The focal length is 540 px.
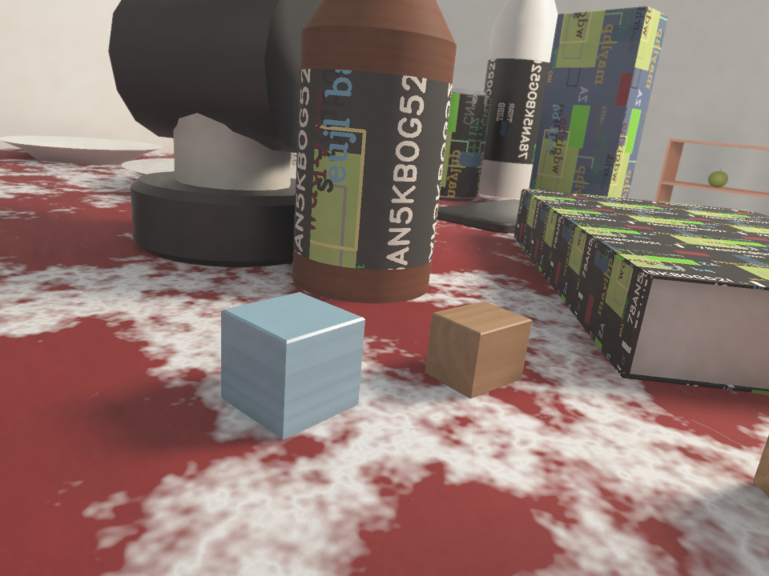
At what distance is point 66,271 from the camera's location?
0.235 m

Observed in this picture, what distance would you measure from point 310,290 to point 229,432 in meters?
0.111

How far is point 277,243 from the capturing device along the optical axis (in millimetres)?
266

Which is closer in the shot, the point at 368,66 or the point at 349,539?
the point at 349,539

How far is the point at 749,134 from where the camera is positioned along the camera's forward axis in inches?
115.10

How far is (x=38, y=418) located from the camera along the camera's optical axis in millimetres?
129

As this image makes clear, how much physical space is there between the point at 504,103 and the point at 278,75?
420 millimetres

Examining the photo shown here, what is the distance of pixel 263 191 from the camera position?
273 millimetres

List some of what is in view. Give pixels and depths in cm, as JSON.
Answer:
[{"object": "box", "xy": [597, 100], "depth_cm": 50.3}, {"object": "plate", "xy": [79, 154], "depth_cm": 56.7}]

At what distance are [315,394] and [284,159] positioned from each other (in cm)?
18.3

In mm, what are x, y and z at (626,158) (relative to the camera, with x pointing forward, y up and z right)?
(510, 123, 227)

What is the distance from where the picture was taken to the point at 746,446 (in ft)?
0.477

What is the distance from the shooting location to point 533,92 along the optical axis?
0.597 metres

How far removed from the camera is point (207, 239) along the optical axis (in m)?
0.254

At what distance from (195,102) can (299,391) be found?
0.596 ft

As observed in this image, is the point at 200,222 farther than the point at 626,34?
No

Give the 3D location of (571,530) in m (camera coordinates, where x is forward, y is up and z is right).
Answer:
(0.108, -0.049, 0.037)

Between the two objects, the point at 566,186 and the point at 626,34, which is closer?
the point at 626,34
